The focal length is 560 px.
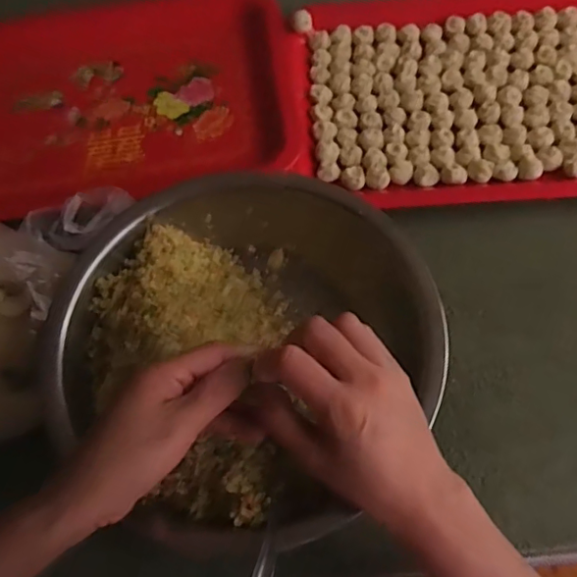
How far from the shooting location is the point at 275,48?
1.966 feet

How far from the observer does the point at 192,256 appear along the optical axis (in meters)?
0.471

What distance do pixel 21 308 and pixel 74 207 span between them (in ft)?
0.319

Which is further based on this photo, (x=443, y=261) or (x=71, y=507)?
(x=443, y=261)

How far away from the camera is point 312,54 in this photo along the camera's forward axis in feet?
1.963

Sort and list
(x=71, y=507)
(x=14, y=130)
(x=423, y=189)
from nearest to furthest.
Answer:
(x=71, y=507) → (x=423, y=189) → (x=14, y=130)

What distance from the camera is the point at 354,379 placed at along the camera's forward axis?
30.1 centimetres

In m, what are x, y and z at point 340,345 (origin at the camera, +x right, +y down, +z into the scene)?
(0.029, 0.032, 0.310)

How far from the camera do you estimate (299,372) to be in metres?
0.291

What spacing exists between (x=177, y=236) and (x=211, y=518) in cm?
22.5

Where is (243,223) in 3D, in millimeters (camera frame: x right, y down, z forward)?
(-38, -56, 481)

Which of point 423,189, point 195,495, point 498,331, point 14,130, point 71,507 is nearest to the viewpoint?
point 71,507

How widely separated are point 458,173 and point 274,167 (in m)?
0.171

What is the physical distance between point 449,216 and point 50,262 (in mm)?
349

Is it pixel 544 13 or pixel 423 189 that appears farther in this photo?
pixel 544 13

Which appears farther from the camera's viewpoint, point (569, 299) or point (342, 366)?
point (569, 299)

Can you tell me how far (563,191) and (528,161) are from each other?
42 millimetres

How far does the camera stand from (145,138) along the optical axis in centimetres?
57.7

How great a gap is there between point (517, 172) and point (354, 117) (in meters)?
0.164

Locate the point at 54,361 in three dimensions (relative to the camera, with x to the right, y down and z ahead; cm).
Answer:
(-16.9, 5.3, 40.2)

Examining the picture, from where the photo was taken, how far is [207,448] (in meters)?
0.367

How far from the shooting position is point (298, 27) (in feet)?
1.985

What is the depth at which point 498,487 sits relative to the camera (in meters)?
0.405
